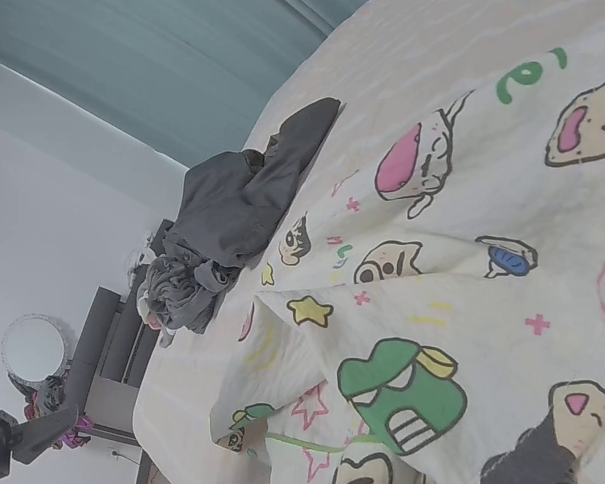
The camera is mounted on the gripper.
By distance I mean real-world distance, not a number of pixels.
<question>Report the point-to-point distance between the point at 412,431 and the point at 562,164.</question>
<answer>I'd say 8.9 cm.</answer>
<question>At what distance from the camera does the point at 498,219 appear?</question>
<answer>9.6 cm from the camera.</answer>
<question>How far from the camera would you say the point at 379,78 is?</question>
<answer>Depth: 45.0 cm.</answer>
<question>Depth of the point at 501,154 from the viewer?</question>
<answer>Depth: 8.9 cm.</answer>
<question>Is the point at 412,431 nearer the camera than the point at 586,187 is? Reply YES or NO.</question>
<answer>NO</answer>
